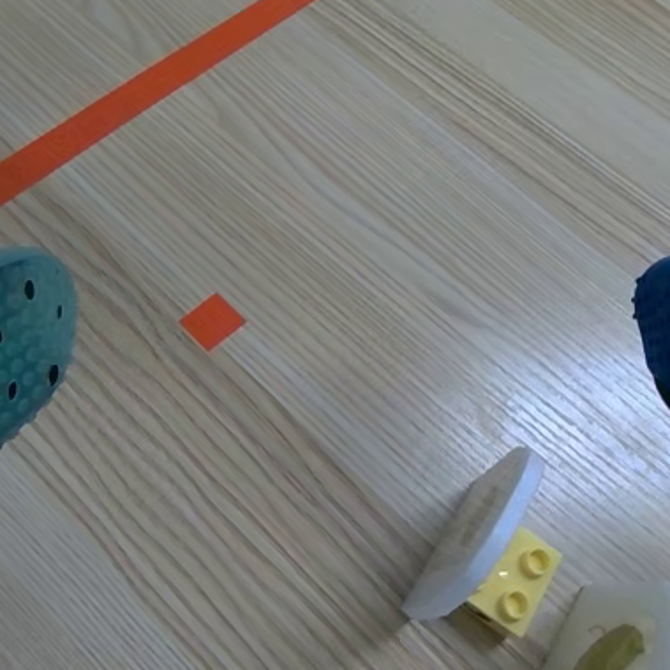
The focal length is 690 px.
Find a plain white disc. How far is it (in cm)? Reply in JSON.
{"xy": [471, 536], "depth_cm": 20.1}
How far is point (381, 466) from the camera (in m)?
0.270
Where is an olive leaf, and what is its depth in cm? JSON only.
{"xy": [621, 660], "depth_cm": 19.7}
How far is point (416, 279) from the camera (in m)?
0.309
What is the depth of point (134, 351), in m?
0.278
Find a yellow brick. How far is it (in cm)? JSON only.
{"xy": [513, 580], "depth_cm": 23.8}
